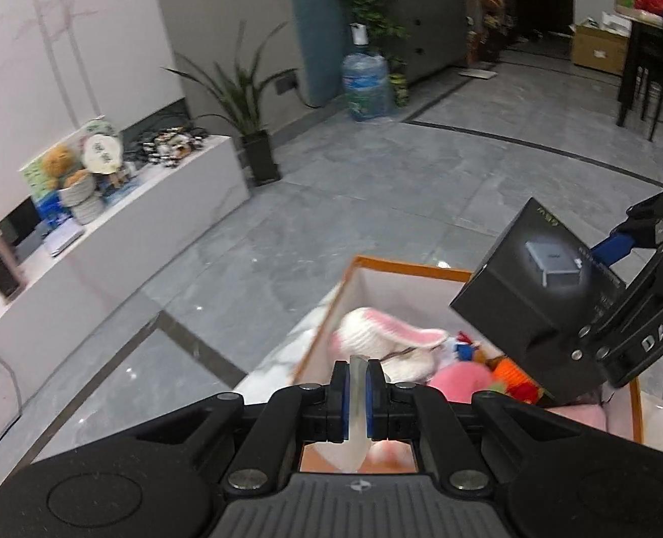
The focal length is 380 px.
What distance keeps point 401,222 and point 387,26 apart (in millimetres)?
1155

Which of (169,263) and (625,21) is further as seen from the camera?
(625,21)

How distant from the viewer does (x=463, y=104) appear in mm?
1829

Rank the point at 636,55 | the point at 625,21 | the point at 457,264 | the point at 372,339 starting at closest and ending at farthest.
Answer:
1. the point at 372,339
2. the point at 457,264
3. the point at 636,55
4. the point at 625,21

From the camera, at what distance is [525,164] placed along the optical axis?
4.295 feet

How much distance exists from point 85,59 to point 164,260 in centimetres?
78.4

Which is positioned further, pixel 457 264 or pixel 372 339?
pixel 457 264

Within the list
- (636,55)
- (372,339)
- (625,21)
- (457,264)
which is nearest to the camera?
(372,339)

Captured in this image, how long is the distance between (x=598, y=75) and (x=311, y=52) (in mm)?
2267

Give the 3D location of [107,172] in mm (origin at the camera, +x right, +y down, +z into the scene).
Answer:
(-741, -327, 1062)

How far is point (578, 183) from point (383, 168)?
77.0cm

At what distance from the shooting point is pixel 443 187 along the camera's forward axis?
127.0 cm

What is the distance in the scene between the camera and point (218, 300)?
3.507ft

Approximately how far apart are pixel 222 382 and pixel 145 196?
65.8 cm

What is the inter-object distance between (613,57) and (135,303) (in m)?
3.572

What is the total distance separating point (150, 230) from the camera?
1.154 meters

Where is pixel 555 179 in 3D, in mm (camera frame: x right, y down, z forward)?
(831, -349, 1210)

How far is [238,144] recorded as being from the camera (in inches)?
59.23

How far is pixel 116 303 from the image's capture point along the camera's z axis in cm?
112.0

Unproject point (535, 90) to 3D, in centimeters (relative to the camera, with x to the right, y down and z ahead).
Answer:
(124.8, -115.3, 192.8)

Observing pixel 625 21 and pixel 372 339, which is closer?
pixel 372 339

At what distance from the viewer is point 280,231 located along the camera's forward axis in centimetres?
125.3

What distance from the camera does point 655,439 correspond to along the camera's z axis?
9.10 inches
